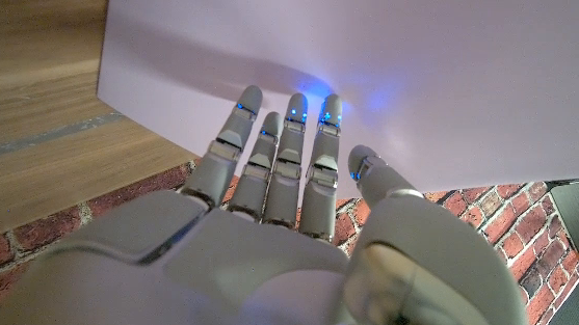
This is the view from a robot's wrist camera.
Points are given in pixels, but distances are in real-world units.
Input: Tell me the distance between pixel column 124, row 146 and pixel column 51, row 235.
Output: around 25.2 centimetres
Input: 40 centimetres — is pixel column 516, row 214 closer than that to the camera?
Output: nope
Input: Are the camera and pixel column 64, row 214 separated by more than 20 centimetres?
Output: yep
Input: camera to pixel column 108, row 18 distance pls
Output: around 16.7 centimetres
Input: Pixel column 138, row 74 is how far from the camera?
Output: around 20.5 centimetres
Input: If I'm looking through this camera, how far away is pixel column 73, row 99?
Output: around 21.8 centimetres
